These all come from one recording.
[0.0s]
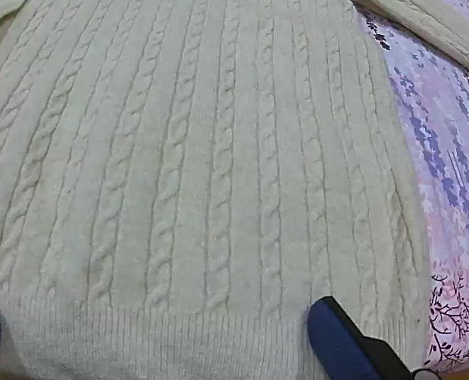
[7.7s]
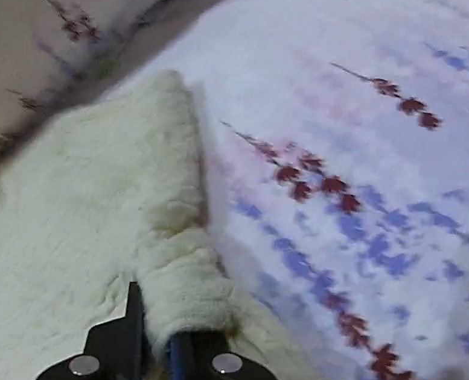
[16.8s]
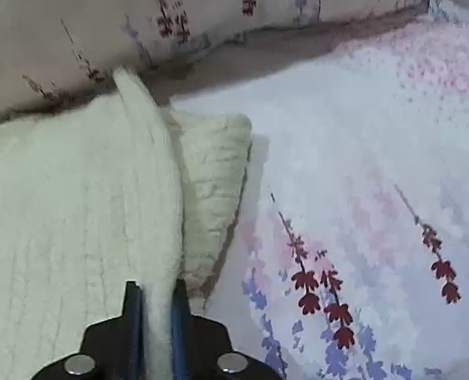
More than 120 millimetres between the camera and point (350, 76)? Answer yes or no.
Yes.
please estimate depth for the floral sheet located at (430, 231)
About 148 millimetres.
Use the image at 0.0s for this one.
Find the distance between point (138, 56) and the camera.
About 162 millimetres.
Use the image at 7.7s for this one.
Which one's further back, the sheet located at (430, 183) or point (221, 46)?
Point (221, 46).
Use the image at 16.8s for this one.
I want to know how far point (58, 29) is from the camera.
About 189 millimetres.
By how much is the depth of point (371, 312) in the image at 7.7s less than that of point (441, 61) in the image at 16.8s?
111 millimetres.
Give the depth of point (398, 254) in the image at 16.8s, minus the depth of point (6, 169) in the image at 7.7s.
-85 millimetres.
